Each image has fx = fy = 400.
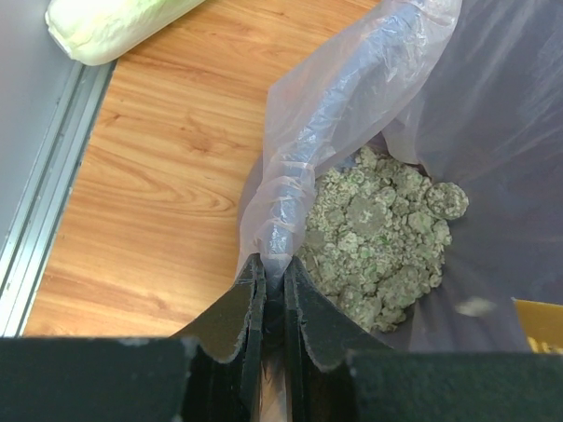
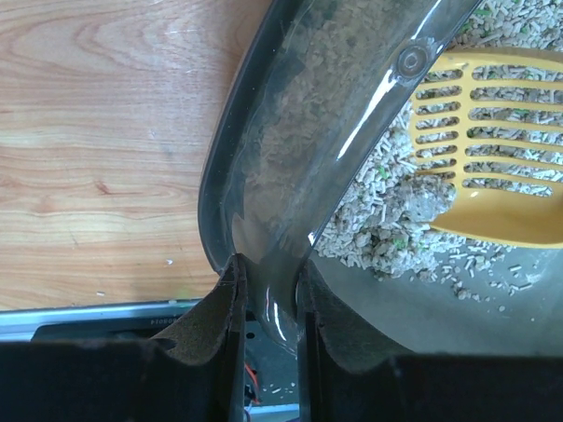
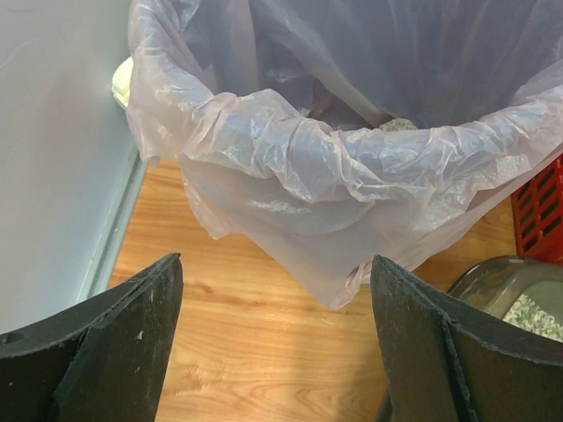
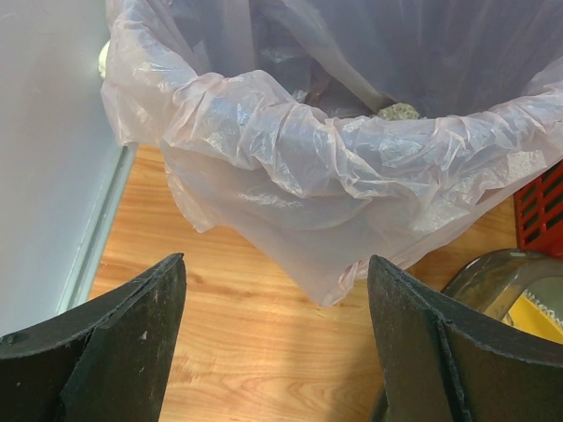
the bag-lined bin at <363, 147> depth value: 13.6 centimeters
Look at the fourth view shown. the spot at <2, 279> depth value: 38.3 centimeters
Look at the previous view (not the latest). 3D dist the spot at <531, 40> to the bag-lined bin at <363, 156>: 17.7 centimeters
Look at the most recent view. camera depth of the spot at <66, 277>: 46.9 centimeters
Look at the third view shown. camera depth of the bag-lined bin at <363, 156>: 15.2 centimeters
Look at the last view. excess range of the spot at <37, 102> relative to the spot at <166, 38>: 21.0 centimeters
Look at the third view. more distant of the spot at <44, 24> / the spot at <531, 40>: The spot at <44, 24>
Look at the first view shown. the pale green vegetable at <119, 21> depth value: 37.9 centimeters
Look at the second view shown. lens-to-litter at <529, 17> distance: 19.7 centimeters
